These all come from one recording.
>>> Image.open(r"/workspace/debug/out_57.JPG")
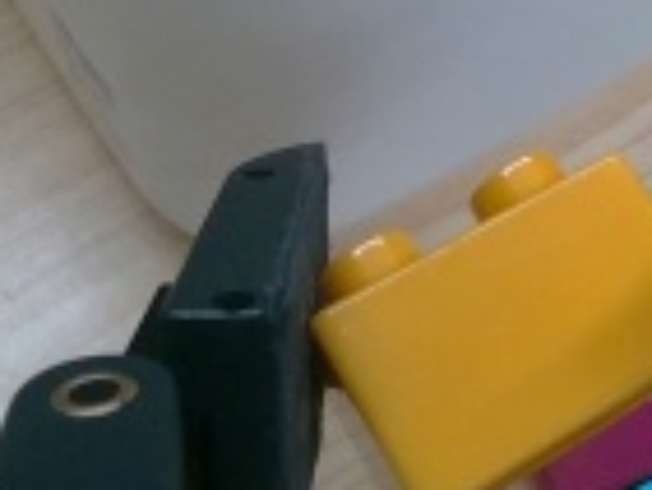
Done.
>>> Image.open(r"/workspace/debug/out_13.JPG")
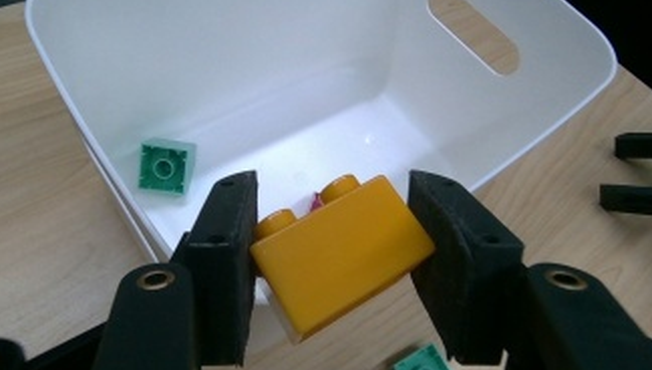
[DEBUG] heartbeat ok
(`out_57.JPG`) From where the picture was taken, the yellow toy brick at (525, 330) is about 8.9 cm away.
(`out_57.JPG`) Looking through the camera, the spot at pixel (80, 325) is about 23.4 cm away.
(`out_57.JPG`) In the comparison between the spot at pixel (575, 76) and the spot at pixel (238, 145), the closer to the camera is the spot at pixel (238, 145).
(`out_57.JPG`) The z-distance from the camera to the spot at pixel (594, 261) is 9.1 cm.
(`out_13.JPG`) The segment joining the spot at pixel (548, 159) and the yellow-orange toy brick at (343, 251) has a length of 37.3 cm.
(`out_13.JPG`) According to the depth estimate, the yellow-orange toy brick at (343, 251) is 8.9 cm from the camera.
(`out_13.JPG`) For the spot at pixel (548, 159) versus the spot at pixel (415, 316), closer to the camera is the spot at pixel (415, 316).
